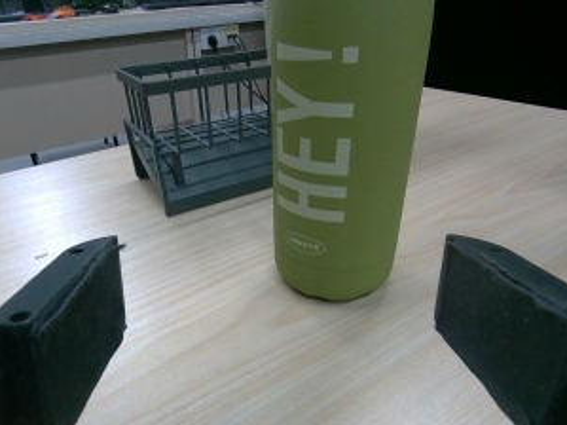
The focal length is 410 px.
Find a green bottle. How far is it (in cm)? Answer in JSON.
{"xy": [349, 44], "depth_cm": 16.0}
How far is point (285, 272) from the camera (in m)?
0.239
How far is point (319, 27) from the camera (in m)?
0.160
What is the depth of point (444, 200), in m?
0.334
